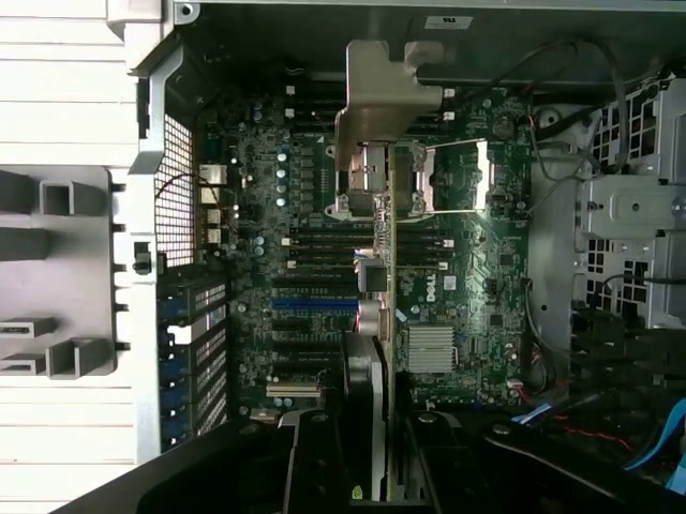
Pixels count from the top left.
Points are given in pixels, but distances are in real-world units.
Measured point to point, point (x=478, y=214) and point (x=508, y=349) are 134 millimeters apart.
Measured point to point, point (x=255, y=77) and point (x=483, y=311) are 305 millimeters apart.
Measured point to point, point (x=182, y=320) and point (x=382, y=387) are 207 millimeters apart.
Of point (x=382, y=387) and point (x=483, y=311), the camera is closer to point (x=382, y=387).
